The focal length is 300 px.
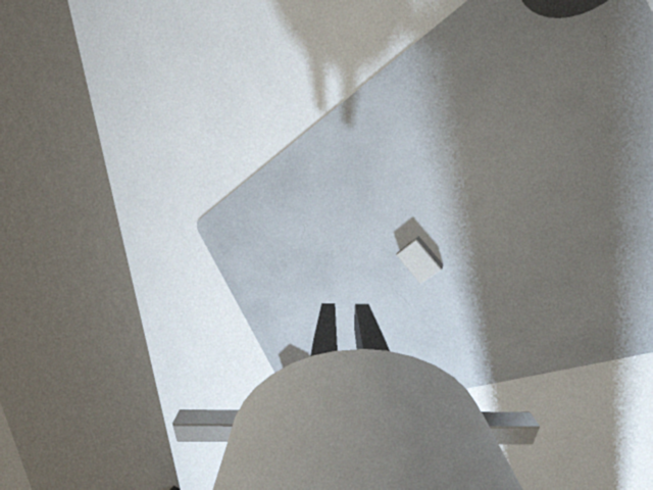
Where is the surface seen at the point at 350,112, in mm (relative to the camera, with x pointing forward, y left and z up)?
(234, -19, 104)

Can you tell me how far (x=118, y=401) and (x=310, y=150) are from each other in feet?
8.467

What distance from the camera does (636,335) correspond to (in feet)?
0.622

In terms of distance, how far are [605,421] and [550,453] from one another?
1.91 inches

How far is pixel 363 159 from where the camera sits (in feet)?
0.780

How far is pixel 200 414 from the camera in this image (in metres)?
0.097

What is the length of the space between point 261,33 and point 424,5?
13.3 cm

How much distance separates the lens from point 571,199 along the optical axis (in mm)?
188

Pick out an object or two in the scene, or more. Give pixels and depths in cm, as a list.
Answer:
- block (419, 259): 22.2 cm

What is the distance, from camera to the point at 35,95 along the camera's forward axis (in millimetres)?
1668

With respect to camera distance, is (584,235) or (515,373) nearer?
(584,235)

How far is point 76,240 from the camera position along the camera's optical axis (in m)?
1.829

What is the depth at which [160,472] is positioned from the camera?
6.683 feet

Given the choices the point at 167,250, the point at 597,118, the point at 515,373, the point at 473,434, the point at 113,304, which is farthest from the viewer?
the point at 113,304

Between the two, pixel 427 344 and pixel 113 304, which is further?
pixel 113 304

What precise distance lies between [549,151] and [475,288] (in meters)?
0.102

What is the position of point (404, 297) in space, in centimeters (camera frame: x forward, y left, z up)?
(24.9, -6.5, -4.4)

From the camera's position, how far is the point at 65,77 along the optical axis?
4.983 ft
